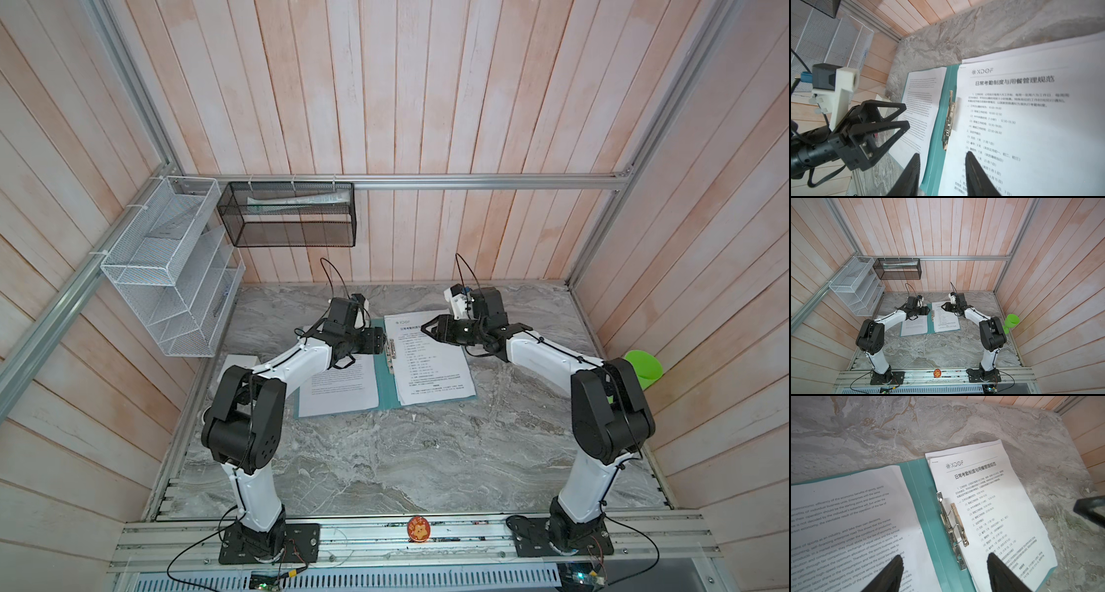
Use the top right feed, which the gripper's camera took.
Q: From where this photo was taken, how far away is the metal clip at pixel column 949, row 122? Reply in plain English.
A: 255 mm.
Q: Please tell me the depth of the surface at column 1006, row 141 as seen from the camera. Reply in plain English.
A: The surface at column 1006, row 141 sits about 178 mm away.
Q: Tell me if the surface at column 990, row 77 is farther away than the surface at column 1038, row 91.
A: yep
Q: What is the depth value of the surface at column 934, row 110? Reply in plain English.
A: Its depth is about 305 mm.
Q: Estimate, in the real 3D scene, the distance from the metal clip at pixel column 949, row 122 to the surface at column 1006, row 141. Reply in plain English.
A: Somewhere around 118 mm.
